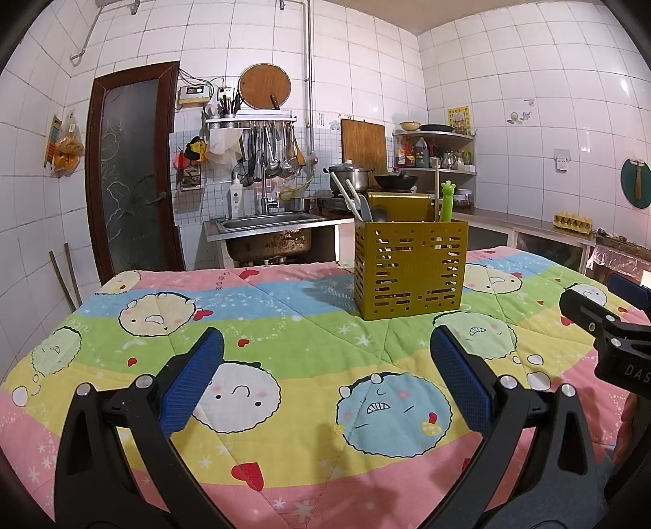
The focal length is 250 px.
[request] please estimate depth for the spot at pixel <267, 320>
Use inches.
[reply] Approx. 12.7 in.
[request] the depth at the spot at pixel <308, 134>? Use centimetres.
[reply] Approx. 160.6 cm.
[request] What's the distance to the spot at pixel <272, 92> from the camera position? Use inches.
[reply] Approx. 55.0 in.
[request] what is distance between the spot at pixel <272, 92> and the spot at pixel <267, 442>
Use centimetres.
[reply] Approx. 180.0 cm.
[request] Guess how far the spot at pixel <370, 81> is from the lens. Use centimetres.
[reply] Approx. 173.3 cm.
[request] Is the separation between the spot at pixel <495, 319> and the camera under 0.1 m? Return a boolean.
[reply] False
